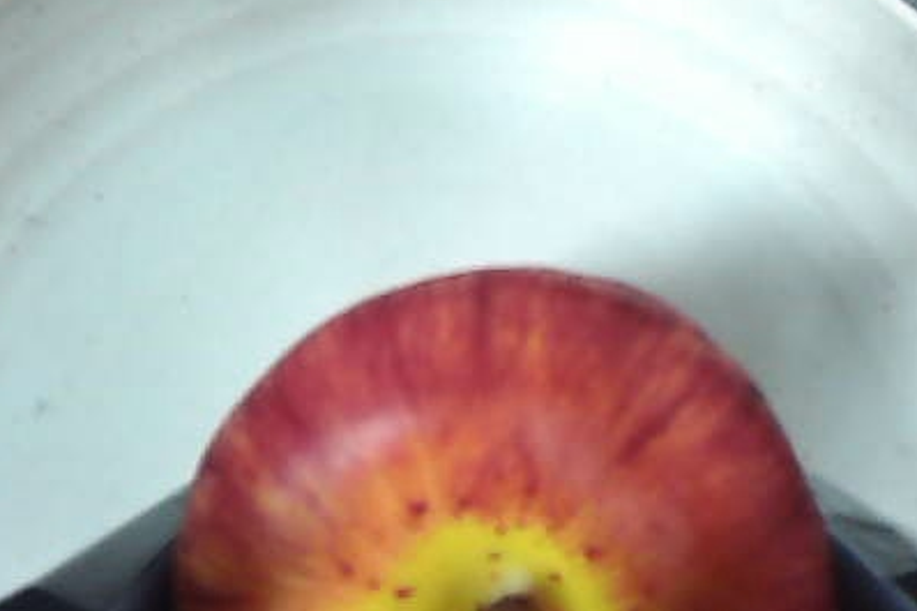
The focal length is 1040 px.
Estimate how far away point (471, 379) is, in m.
0.093
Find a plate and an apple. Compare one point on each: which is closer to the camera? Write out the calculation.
Plate: at (314, 81), depth: about 17.1 cm
Apple: at (503, 524), depth: about 9.1 cm
Depths: 9.1 < 17.1
Answer: apple
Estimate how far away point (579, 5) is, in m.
0.162
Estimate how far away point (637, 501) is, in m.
0.092
